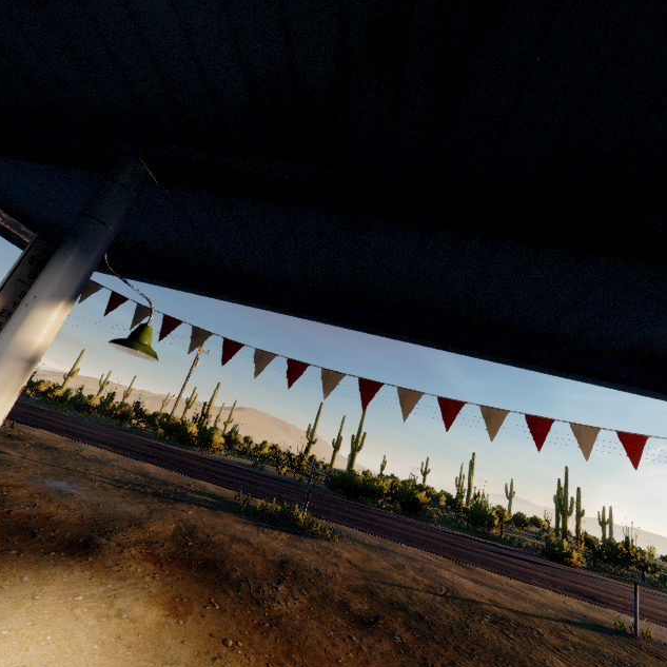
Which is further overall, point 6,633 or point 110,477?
point 110,477

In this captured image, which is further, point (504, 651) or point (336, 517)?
point (336, 517)

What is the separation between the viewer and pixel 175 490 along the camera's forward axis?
9572 mm

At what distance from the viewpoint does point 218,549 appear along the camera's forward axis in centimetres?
621

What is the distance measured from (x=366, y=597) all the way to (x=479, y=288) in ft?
18.8

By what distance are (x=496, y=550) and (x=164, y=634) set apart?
54.1 ft

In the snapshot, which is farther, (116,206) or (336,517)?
(336,517)

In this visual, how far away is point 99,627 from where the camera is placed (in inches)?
134

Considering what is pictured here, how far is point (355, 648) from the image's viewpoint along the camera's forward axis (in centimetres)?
438

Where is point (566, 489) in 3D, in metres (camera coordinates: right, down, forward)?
(26.55, 17.77, 38.51)

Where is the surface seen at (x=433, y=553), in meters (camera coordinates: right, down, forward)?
(3.12, 6.85, 10.51)

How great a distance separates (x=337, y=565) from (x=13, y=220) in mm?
8683

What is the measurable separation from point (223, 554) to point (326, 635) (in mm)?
2450

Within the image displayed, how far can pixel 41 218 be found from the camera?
16.5 feet

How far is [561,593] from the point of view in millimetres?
10164

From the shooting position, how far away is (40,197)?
4.44 meters

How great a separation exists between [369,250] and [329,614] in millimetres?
5311

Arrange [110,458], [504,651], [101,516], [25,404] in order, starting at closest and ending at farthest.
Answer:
[504,651] → [101,516] → [110,458] → [25,404]

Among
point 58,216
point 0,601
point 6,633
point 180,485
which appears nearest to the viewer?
point 6,633

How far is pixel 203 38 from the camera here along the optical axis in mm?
2035

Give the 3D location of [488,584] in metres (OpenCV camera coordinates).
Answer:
(4.11, 6.65, 8.96)

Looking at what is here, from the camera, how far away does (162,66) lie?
228 centimetres

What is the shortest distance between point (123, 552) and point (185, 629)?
1.89 m
